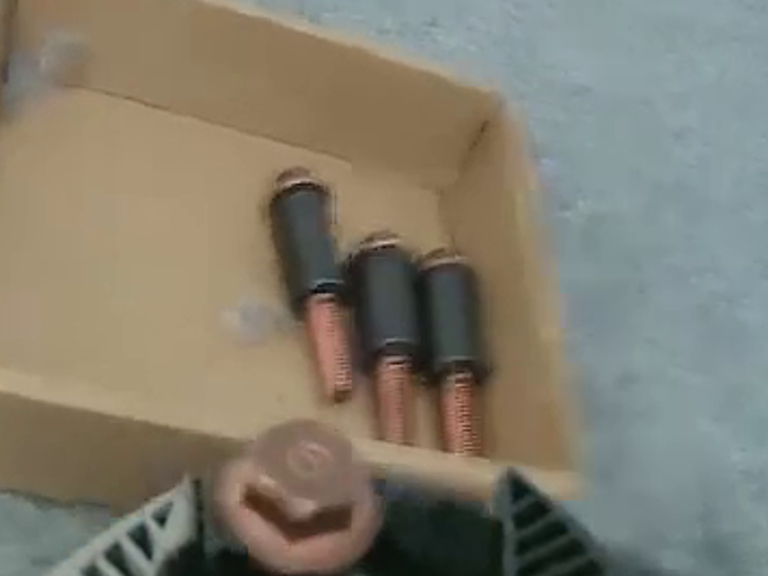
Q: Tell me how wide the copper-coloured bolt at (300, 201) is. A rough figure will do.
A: 18 mm.
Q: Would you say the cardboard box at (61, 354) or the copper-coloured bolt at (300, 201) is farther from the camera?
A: The copper-coloured bolt.
